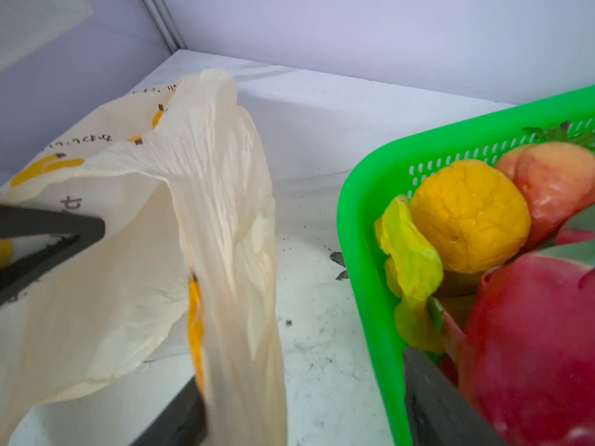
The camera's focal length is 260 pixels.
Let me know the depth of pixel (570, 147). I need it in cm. 14.9
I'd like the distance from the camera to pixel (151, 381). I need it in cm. 24.9
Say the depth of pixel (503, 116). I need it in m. 0.184
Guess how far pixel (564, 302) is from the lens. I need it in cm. 10.1
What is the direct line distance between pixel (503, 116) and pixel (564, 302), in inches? 5.6
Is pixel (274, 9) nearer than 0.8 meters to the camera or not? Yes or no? Yes.
